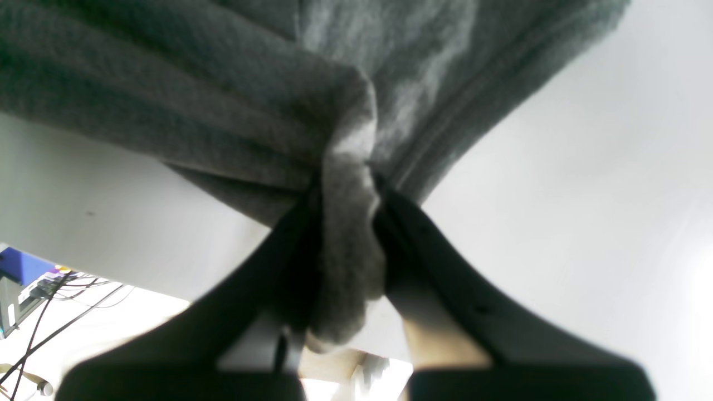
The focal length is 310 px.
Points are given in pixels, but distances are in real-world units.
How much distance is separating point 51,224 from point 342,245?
14.5 centimetres

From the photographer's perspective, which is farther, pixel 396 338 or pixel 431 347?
pixel 396 338

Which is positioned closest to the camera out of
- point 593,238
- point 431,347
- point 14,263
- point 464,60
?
point 431,347

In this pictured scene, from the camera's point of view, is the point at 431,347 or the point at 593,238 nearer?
the point at 431,347

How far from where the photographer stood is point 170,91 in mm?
112

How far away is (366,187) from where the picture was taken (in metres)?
0.095

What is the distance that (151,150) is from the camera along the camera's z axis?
115 mm

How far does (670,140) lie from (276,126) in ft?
0.599

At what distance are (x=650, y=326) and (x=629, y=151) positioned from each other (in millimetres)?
125

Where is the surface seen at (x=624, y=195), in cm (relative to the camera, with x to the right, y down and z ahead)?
(13.5, -0.3, 15.3)

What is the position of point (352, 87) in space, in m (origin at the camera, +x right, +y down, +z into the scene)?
(-0.002, -0.042, 0.113)

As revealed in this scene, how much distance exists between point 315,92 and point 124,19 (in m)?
0.069

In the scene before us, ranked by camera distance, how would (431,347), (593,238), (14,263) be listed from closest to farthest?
1. (431,347)
2. (593,238)
3. (14,263)

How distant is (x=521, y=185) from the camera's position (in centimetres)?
15.0

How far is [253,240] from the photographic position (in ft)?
0.483

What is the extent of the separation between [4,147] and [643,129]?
28.4 centimetres

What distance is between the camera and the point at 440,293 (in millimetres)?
62

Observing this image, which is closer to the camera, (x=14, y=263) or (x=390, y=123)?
(x=390, y=123)

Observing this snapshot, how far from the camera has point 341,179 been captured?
0.096 meters

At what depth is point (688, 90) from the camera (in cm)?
13.5

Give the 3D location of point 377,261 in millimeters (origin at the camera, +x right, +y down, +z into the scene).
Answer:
(6, 18, 90)

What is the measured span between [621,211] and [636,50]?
0.077 m

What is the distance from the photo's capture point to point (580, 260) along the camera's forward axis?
0.548 feet
